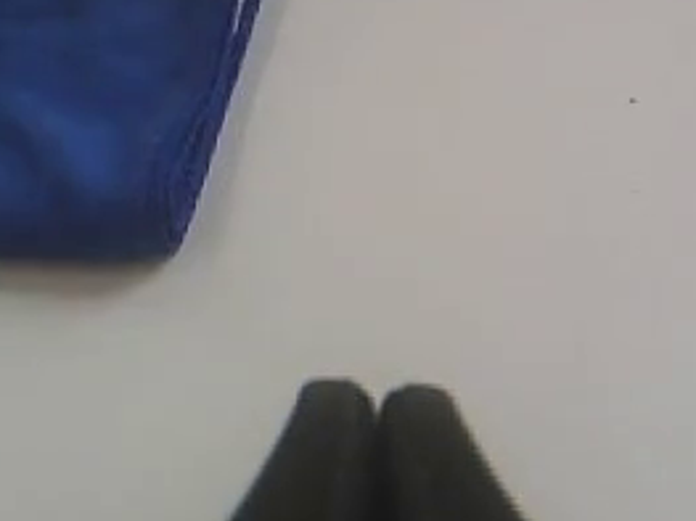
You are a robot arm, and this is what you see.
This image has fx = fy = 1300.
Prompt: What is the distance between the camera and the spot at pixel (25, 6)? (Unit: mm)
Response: around 475 millimetres

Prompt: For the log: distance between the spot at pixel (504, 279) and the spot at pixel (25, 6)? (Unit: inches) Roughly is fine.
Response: around 8 inches

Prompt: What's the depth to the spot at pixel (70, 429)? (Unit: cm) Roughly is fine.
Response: around 37 centimetres

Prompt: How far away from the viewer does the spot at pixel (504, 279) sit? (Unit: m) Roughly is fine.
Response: around 0.39 metres

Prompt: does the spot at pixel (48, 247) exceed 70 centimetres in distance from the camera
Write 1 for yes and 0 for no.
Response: 0

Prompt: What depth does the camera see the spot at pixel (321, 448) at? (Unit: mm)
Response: around 102 millimetres

